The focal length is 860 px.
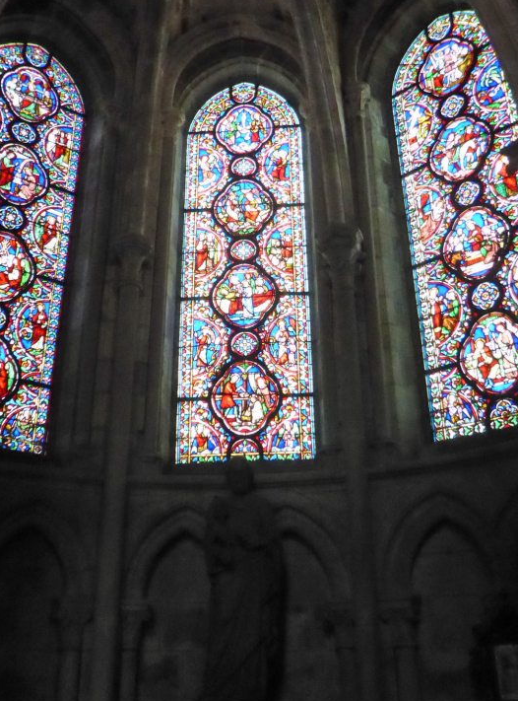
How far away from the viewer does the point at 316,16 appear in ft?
31.6

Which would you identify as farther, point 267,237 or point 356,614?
point 267,237

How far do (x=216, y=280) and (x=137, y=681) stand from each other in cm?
430

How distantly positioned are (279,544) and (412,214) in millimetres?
4063

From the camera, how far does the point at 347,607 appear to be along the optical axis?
771 cm

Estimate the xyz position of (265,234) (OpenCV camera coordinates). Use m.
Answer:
(0.08, -1.36, 10.01)

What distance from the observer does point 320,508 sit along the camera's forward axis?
8.26 m

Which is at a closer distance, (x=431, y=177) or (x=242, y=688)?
(x=242, y=688)

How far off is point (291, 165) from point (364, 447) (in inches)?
152

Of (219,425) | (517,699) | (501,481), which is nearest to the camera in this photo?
(517,699)

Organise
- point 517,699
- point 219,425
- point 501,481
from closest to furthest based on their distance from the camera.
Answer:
point 517,699 → point 501,481 → point 219,425

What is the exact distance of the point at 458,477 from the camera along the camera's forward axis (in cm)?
784

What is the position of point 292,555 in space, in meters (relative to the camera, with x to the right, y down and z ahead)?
(0.32, 1.93, 8.22)

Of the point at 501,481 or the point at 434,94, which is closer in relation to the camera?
the point at 501,481

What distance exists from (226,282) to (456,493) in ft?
11.8

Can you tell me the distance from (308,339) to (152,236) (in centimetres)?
208

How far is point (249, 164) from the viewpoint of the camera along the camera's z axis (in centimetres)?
1047

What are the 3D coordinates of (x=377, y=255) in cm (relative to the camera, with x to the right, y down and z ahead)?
(127, -102, 922)

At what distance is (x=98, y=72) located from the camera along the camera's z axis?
10638mm

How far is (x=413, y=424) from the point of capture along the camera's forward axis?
28.2 ft

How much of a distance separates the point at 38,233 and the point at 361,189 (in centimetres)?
365

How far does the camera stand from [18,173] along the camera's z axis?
31.4 ft

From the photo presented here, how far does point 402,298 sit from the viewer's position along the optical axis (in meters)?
9.19
